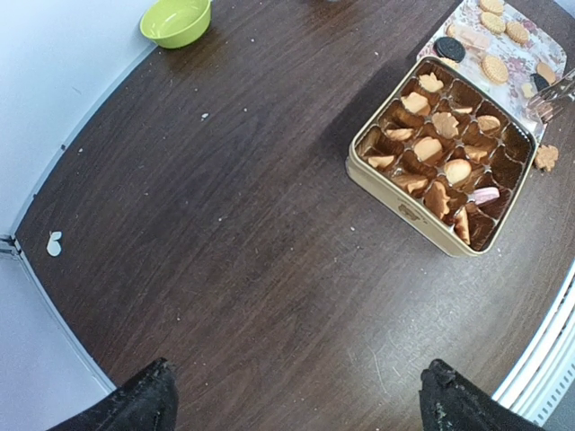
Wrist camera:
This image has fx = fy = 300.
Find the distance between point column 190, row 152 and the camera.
36.1 centimetres
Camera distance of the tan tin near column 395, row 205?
31.6 centimetres
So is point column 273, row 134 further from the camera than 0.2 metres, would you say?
yes
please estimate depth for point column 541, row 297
30.5 centimetres
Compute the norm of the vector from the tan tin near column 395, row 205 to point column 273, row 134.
16.7 centimetres
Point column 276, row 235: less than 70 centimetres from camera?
yes
